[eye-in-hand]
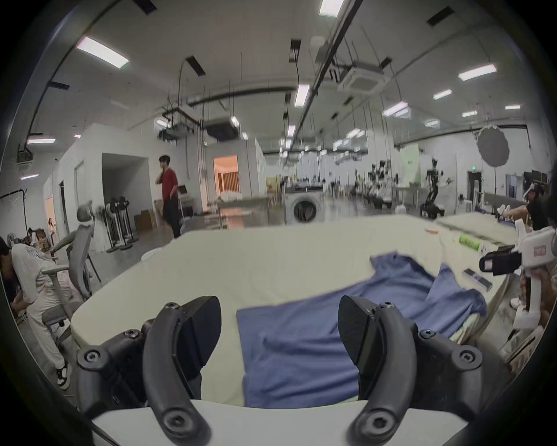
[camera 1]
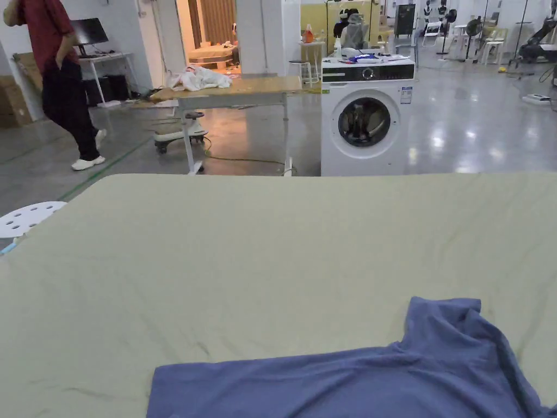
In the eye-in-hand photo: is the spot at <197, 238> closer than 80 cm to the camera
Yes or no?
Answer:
No
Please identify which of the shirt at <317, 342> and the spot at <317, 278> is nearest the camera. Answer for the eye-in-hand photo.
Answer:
The shirt at <317, 342>
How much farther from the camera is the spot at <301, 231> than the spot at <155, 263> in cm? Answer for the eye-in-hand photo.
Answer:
39.1 cm
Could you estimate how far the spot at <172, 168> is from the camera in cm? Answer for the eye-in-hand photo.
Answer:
550.1 cm
